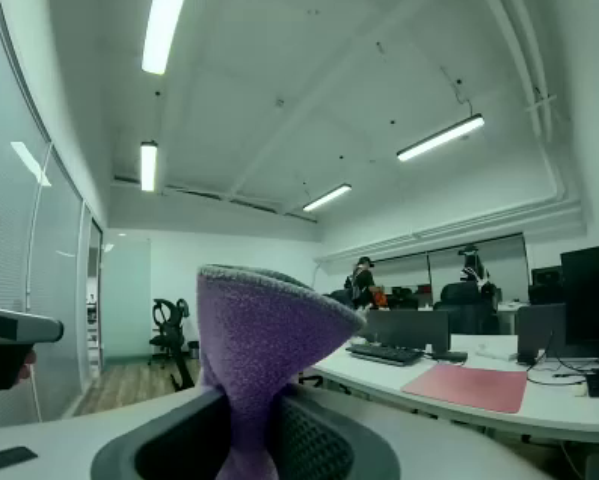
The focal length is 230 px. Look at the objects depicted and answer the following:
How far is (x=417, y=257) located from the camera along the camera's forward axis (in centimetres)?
459.1

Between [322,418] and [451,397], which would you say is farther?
[451,397]

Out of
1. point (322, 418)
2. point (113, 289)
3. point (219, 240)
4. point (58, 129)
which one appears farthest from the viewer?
point (219, 240)

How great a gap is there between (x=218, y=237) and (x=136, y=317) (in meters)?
2.332

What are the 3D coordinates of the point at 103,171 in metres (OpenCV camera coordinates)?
(-3.075, -1.234, 2.826)

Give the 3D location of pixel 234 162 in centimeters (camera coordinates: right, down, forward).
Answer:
(-114.0, -144.7, 400.6)

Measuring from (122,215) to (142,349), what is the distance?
259.8 centimetres

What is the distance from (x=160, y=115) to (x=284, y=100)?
1.739m

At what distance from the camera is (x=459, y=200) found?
3.520 metres

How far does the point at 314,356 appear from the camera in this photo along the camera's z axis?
8.8 cm

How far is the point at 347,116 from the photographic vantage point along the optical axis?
3.138 meters

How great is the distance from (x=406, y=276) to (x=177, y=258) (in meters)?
4.723

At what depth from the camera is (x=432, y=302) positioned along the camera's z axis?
4166mm

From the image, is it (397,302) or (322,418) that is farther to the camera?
(397,302)

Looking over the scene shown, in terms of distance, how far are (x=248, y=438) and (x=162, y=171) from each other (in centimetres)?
447.5

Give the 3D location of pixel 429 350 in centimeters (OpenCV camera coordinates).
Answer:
(80.8, 63.5, 123.3)

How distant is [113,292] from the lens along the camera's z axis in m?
3.031

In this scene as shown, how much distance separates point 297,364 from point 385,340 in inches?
65.12

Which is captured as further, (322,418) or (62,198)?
(62,198)

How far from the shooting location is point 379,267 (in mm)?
5284

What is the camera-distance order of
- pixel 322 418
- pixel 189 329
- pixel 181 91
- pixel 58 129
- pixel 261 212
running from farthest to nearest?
pixel 261 212 → pixel 189 329 → pixel 181 91 → pixel 58 129 → pixel 322 418

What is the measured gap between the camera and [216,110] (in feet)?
9.351

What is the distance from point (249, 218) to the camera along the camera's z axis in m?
5.331
